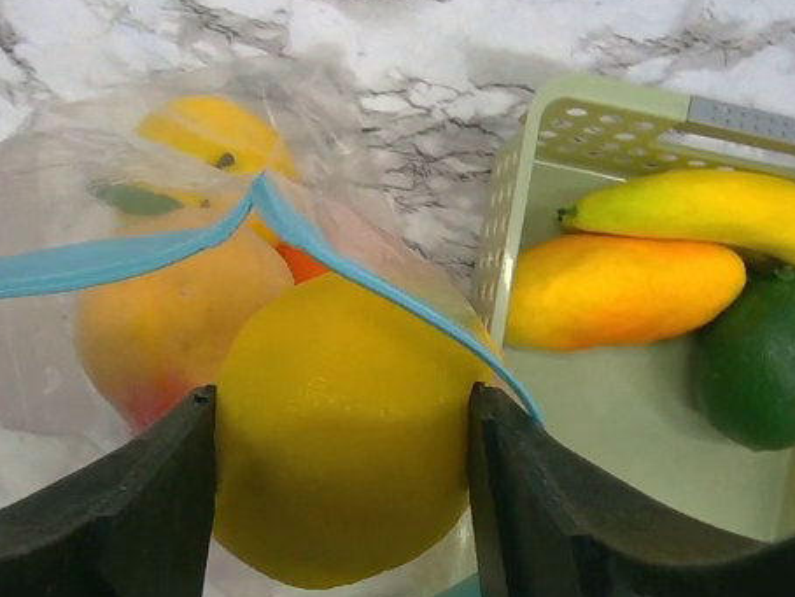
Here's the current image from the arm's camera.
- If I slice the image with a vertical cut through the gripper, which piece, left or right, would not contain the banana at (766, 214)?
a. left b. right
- a.
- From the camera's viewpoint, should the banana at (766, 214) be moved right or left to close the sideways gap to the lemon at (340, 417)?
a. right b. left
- b.
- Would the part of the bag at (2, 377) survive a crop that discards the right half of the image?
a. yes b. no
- a.
